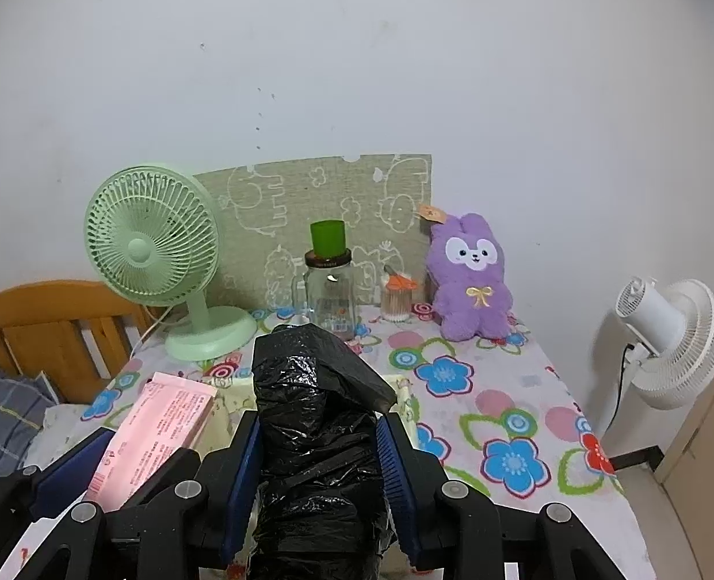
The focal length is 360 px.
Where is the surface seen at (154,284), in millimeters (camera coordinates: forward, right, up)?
(435, -279, 14)

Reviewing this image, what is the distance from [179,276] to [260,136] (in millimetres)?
295

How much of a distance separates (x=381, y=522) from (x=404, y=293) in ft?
1.666

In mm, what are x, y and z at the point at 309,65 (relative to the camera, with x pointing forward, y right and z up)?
(520, -70, 389)

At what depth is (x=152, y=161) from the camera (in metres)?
0.572

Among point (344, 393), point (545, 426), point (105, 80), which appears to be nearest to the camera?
point (344, 393)

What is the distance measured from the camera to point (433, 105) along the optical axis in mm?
548

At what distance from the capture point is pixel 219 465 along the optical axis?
0.079 m

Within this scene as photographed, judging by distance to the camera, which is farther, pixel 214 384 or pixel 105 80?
pixel 105 80

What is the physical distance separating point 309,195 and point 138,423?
54.2 cm

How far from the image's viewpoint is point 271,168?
593 millimetres

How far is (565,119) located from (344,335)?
0.590 m

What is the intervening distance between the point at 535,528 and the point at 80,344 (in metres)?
0.998

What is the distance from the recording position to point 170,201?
0.393m

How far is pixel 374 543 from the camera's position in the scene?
0.089m

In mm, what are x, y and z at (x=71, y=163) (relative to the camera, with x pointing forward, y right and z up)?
(551, -605, 305)

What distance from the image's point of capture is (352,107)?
55.3cm

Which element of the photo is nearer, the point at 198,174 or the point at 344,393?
the point at 344,393

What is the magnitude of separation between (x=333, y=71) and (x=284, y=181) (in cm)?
22.0

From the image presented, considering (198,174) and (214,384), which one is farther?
(198,174)

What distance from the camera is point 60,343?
693mm

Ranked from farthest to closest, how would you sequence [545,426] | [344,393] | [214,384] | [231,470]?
[545,426], [214,384], [344,393], [231,470]

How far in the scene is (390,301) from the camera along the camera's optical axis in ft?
1.988
